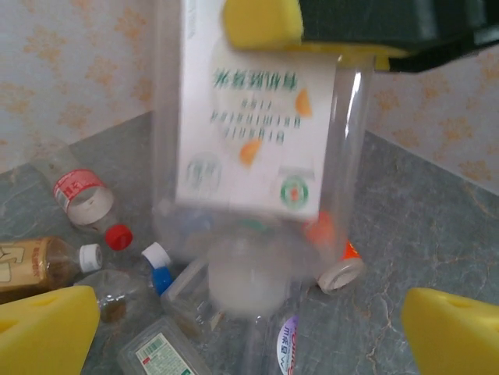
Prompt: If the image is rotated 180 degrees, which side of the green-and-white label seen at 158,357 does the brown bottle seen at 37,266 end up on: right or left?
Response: Right.

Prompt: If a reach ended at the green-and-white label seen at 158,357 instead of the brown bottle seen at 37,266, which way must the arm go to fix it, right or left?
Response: Left.

